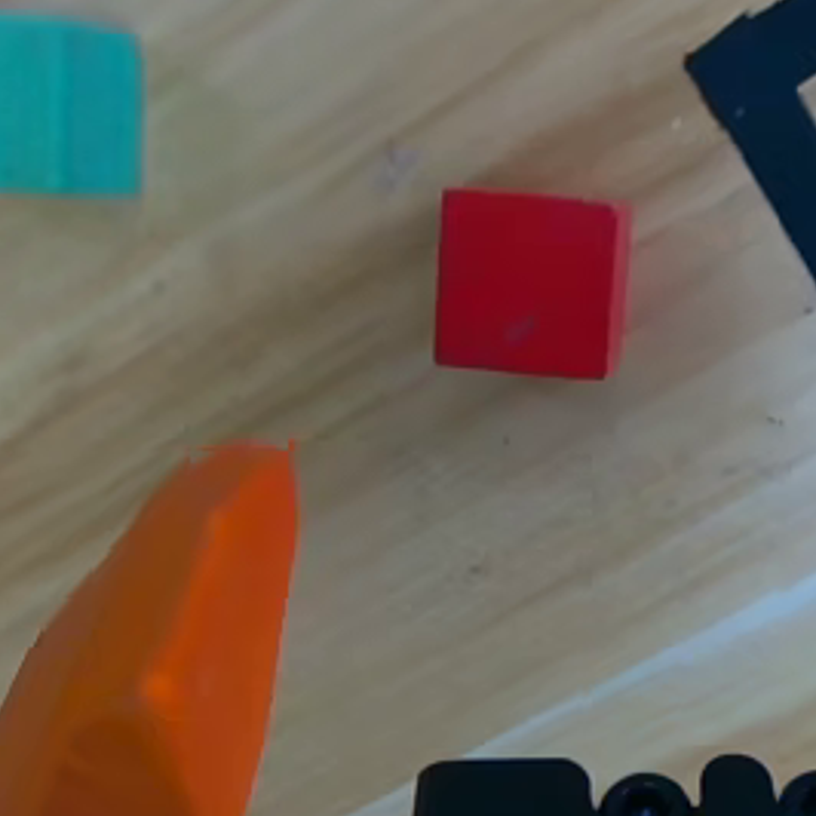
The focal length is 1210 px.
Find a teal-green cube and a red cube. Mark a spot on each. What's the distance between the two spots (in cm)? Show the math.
Teal-green cube: pixel (23, 99), depth ≈ 27.6 cm
Red cube: pixel (526, 277), depth ≈ 26.9 cm
Difference across the image ≈ 12.3 cm
Depth difference = 27.6 − 26.9 = 0.7 cm
Total distance = √(difference across the image² + depth difference²) = √(12.3² + 0.7²) = 12.3 cm
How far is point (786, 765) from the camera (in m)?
0.324
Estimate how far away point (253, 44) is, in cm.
30.8
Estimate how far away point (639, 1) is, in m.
0.295
